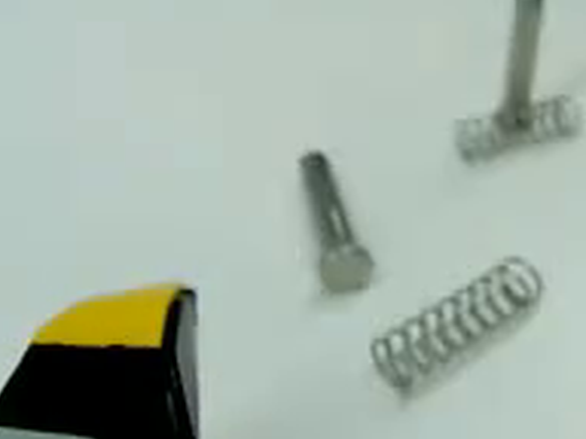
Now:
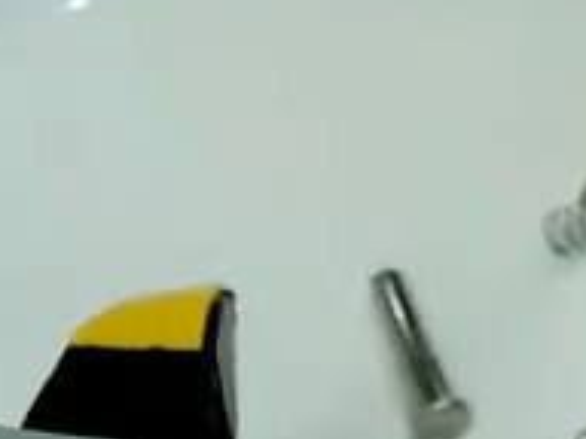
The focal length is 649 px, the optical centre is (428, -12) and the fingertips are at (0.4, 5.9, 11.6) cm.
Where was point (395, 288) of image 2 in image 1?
[318, 166]
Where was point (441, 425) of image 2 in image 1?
[348, 276]
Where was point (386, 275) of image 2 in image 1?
[311, 156]
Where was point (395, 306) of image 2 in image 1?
[316, 177]
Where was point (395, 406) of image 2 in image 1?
[309, 259]
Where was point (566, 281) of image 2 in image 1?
[471, 182]
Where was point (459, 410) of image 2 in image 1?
[362, 258]
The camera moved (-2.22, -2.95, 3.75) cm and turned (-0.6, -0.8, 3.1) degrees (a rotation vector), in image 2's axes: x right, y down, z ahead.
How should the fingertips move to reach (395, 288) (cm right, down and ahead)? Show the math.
Match in image 1: (318, 166)
Lens distortion: too large to triangulate
Depth by eye ~ 18.3 cm
Right of the camera ~ -1.0 cm
Down from the camera ~ 9.2 cm
From the fingertips = (right, down, depth) - fingertips = (-1.0, 9.2, 18.3) - (0.4, 5.9, 11.6) = (-1.4, 3.3, 6.7) cm
Is that point where the fingertips would close? no
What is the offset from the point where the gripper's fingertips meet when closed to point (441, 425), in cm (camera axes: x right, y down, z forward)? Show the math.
Match in image 1: (348, 276)
Lens distortion: too large to triangulate
Depth by eye ~ 14.5 cm
Right of the camera ~ 0.3 cm
Down from the camera ~ 11.7 cm
From the fingertips = (right, down, depth) - fingertips = (0.3, 11.7, 14.5) - (0.4, 5.9, 11.6) = (-0.1, 5.8, 2.9) cm
Is that point where the fingertips would close? no
